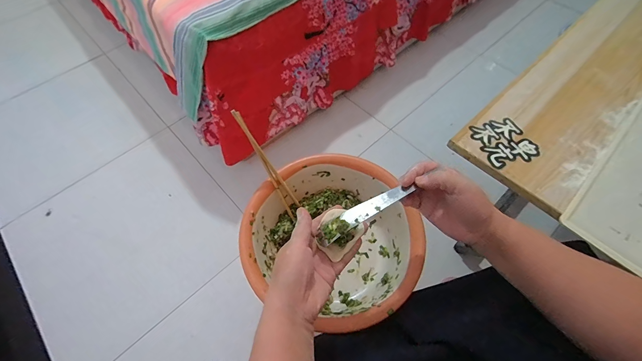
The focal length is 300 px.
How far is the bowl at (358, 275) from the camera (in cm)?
52.1
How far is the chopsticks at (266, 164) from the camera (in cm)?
50.2
